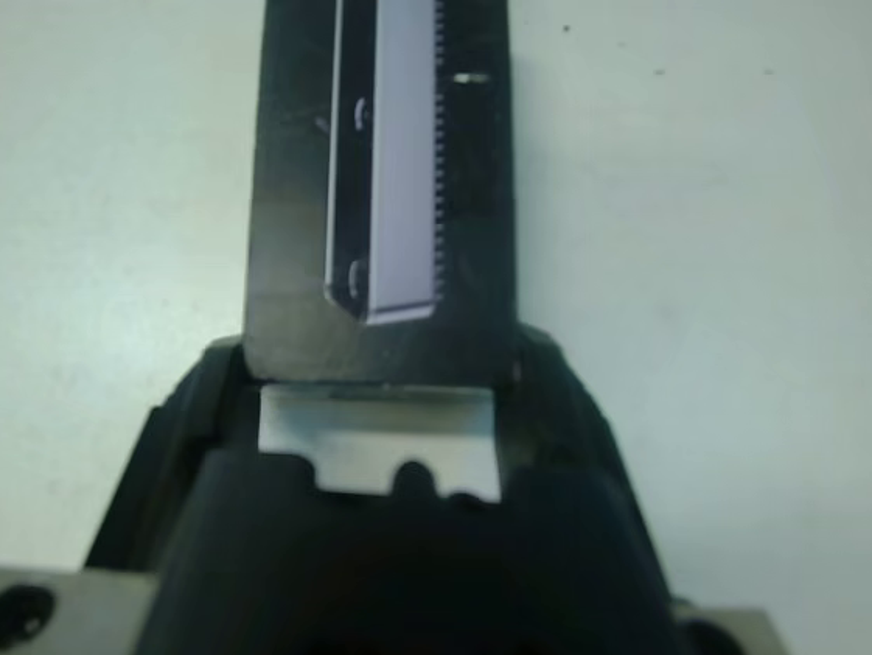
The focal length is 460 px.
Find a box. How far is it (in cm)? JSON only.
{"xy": [409, 311], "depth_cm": 9.0}
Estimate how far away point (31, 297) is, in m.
0.145
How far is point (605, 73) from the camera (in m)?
0.155
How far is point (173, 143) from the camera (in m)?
0.153
